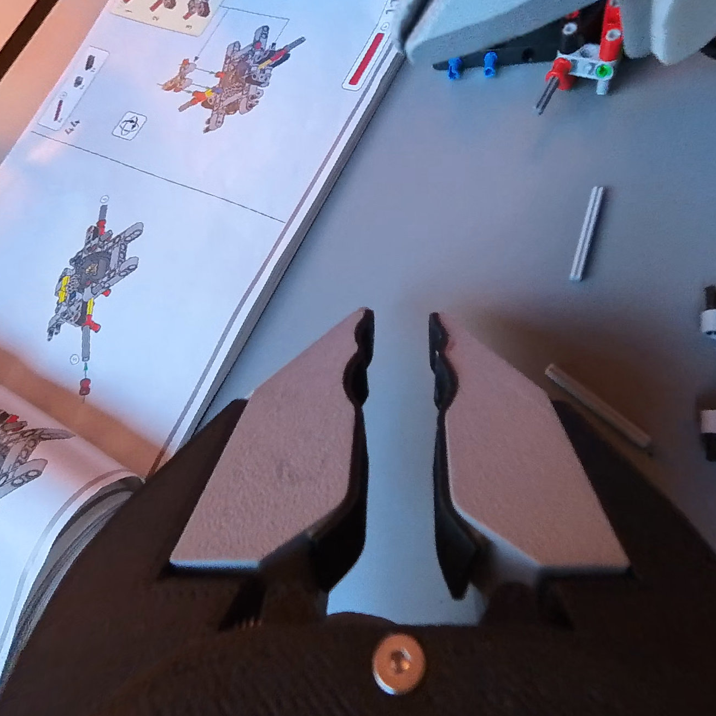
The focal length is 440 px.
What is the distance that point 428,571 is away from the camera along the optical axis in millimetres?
148

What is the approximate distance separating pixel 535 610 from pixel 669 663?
1.6 cm

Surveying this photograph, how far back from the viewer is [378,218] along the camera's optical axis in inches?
7.53

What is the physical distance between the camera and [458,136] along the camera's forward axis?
0.620 feet

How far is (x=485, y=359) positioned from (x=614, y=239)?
0.095m

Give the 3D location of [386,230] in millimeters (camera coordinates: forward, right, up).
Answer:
(188, 14, 55)

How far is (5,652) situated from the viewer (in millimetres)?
157

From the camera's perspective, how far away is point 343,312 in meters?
0.185

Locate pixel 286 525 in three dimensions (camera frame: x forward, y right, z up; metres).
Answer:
(0.071, -0.010, -0.026)

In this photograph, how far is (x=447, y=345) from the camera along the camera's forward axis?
4.36 inches

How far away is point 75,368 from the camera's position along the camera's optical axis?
0.213m

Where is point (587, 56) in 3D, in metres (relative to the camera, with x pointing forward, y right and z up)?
(0.162, 0.091, 0.118)

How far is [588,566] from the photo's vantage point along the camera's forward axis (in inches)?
2.37

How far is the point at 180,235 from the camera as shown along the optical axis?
216 mm

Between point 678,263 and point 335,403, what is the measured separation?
0.138 m
